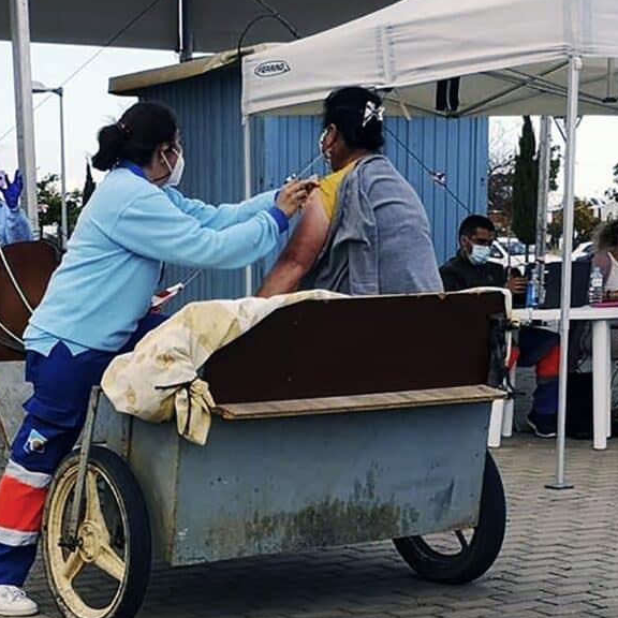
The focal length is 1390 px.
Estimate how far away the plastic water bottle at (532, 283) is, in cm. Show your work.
Edges: (534, 263), (534, 308)
Physical size ≈ 34.0 cm
Size in the image = 308 − 263 = 45 px
Distance from the camera = focal length × physical size / size in the image = 1390 × 34.0 / 45 = 1050.2 cm
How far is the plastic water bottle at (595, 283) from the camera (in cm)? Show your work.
Edges: (596, 267), (595, 304)
Physical size ≈ 28.3 cm
Size in the image = √((596 − 595)² + (304 − 267)²) = 37 px
Distance from the camera = focal length × physical size / size in the image = 1390 × 28.3 / 37 = 1063.2 cm
